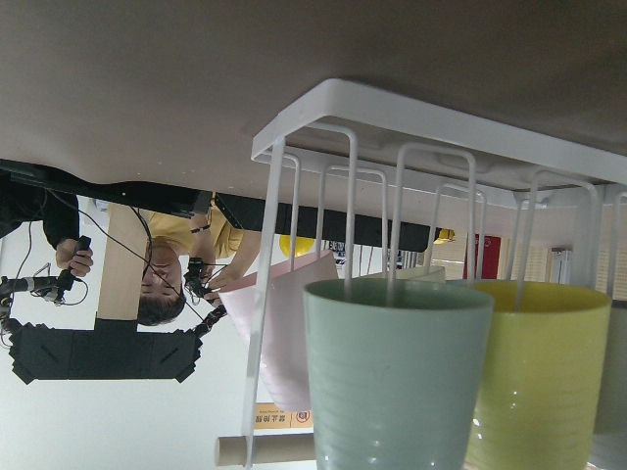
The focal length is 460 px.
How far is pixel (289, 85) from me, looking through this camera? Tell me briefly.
About 7.4 in.
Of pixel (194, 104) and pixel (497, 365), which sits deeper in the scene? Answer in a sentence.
The farther one is pixel (194, 104).
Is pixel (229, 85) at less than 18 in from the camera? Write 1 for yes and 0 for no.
1
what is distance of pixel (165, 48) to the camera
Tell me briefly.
Maybe 6.5 in.
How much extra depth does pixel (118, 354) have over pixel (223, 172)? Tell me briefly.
26.4 in behind.
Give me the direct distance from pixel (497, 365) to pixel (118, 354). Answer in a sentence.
I'd say 43.7 in.
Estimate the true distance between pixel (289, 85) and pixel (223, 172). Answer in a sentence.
I get 10.8 in.
